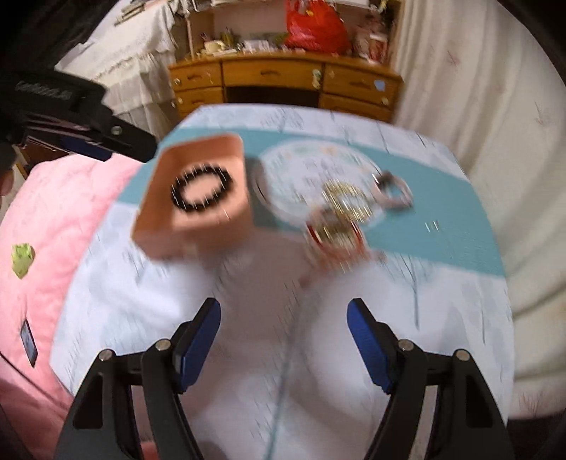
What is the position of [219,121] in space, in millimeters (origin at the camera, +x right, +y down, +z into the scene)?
(-142, -270, 408)

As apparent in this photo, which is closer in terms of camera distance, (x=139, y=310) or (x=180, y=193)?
(x=139, y=310)

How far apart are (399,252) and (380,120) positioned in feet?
3.014

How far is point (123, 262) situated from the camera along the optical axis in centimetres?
22.3

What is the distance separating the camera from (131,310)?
19.1 centimetres

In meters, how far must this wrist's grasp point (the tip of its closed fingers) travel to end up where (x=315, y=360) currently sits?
0.087

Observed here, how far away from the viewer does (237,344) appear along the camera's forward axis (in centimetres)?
18.2

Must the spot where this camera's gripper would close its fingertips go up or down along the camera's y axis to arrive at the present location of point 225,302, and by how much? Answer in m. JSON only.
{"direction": "down", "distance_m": 0.022}

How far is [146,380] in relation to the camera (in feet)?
0.167

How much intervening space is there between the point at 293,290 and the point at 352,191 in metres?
0.166

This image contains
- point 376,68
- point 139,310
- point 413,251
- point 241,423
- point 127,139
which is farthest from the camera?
point 376,68

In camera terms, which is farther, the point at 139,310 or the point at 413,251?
the point at 413,251

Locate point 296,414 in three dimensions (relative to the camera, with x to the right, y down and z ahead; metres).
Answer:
(0.011, 0.150, 0.146)

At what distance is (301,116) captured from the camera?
0.415m

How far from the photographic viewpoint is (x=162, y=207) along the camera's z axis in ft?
0.844

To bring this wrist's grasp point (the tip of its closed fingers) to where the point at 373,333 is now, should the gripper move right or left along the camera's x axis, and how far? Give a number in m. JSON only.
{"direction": "right", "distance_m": 0.037}

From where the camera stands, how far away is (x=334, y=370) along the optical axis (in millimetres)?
169

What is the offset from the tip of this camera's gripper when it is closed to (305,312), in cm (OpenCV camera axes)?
(2.0, 2.9, 7.0)

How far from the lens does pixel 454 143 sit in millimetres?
412

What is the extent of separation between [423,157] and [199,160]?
0.433 m

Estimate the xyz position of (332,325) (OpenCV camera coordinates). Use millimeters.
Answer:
(46, 78, 192)

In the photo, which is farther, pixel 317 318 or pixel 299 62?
pixel 299 62

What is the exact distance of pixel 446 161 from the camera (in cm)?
36.2

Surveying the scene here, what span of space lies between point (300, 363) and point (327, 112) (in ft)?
1.630

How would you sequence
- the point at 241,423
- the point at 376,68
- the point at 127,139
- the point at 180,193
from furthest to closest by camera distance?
the point at 376,68, the point at 180,193, the point at 241,423, the point at 127,139

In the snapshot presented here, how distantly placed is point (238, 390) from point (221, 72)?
3.953 feet

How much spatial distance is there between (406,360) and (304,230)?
0.198 metres
